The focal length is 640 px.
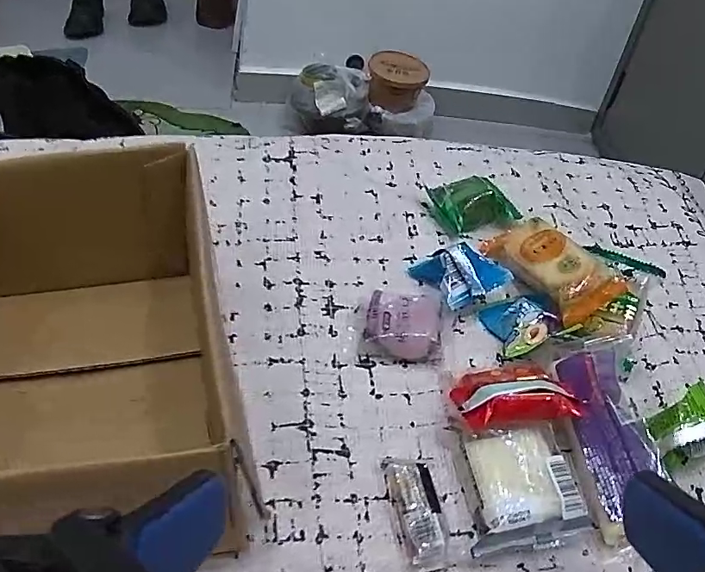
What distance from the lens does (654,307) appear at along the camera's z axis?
433 millimetres

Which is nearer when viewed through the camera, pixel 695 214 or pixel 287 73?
pixel 695 214

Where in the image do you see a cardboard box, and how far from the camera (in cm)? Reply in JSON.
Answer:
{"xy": [46, 335], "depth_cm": 35.7}

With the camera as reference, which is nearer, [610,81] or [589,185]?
[589,185]

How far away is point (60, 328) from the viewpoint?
36.2 centimetres

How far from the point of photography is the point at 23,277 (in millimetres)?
369

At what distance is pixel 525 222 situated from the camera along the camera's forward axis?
0.466 m

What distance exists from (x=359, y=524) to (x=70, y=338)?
0.658ft

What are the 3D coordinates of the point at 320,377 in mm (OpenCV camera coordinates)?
(-19, 52, 366)

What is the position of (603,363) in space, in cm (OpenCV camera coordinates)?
(14.8, 4.5, 35.7)

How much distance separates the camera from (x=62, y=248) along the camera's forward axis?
0.366 meters

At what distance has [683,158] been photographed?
1.243 m

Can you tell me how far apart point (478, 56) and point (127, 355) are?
4.384 ft

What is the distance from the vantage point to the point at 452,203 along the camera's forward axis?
45.5 centimetres

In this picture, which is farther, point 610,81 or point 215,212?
point 610,81

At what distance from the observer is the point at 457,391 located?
0.344 meters

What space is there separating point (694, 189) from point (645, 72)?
0.988 meters

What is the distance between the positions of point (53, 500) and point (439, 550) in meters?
0.179
